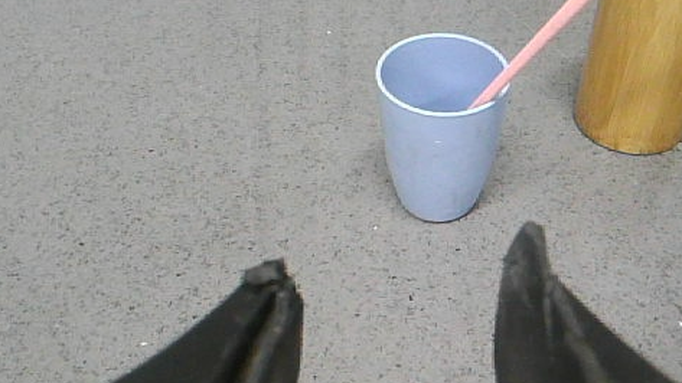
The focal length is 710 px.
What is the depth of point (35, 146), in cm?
51.9
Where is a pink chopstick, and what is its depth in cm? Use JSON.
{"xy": [539, 36], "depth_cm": 34.2}
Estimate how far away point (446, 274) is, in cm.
43.4
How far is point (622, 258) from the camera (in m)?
0.443
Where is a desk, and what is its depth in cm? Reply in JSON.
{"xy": [166, 125], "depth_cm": 53.6}
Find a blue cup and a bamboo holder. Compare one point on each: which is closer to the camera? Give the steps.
Blue cup: at (441, 123), depth ≈ 38.4 cm
Bamboo holder: at (653, 39), depth ≈ 44.4 cm
Compare the depths: 38.4 < 44.4
Closer: blue cup
